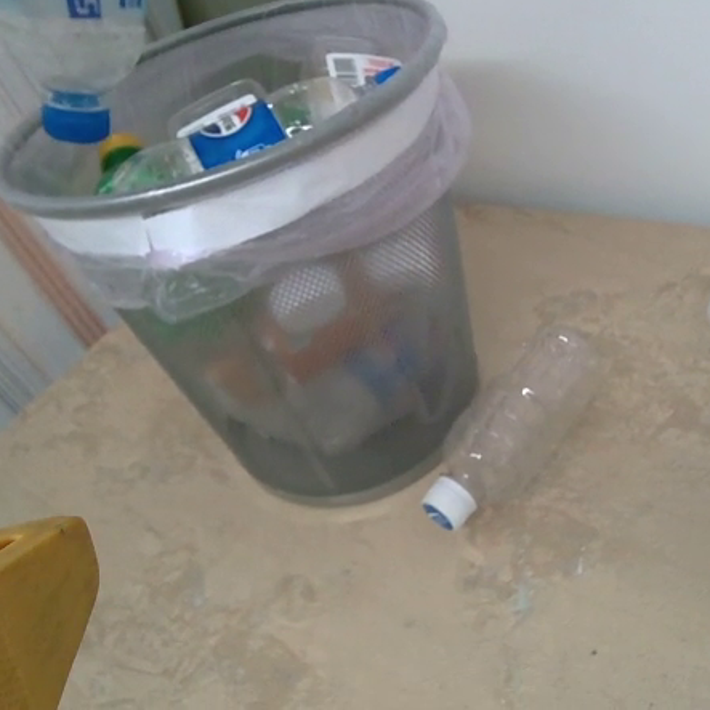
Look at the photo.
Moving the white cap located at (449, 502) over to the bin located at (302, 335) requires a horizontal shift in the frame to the left.
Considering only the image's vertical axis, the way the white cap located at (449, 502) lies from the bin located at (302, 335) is down.
